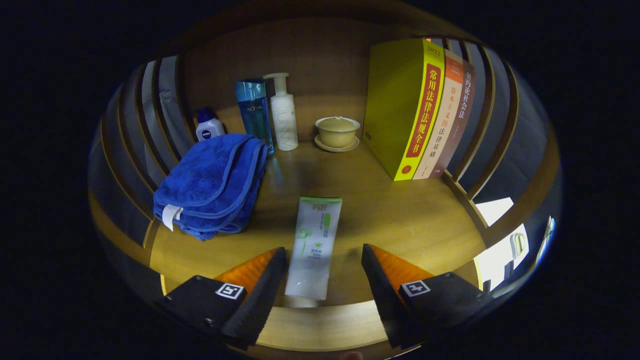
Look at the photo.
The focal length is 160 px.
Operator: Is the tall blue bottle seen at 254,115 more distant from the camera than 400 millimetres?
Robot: nope
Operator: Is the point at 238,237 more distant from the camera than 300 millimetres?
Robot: nope
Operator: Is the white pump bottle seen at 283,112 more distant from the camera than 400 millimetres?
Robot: nope
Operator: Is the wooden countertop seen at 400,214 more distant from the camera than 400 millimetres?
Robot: nope
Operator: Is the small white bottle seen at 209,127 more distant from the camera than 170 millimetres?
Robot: yep
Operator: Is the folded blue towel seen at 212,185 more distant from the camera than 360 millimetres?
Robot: nope
